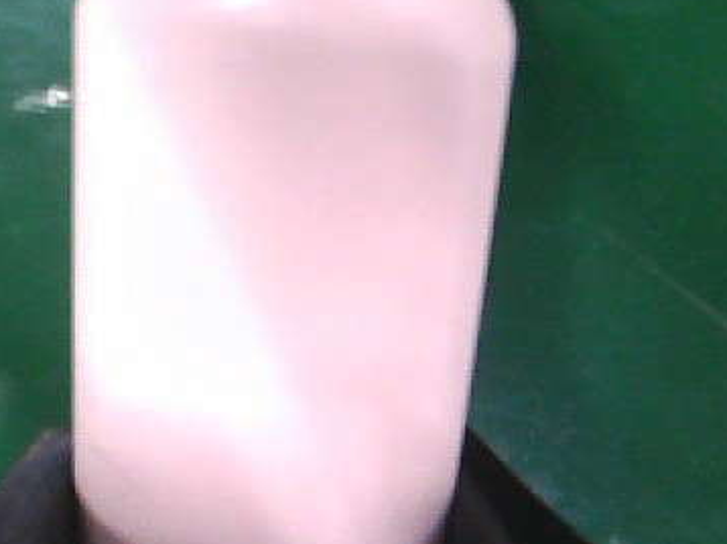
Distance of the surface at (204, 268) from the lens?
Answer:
91 mm
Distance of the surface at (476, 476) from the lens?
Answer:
108 mm
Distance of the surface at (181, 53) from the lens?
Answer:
87 mm
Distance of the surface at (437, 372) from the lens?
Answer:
101 mm
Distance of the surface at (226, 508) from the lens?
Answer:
100 mm
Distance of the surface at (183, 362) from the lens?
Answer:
95 mm
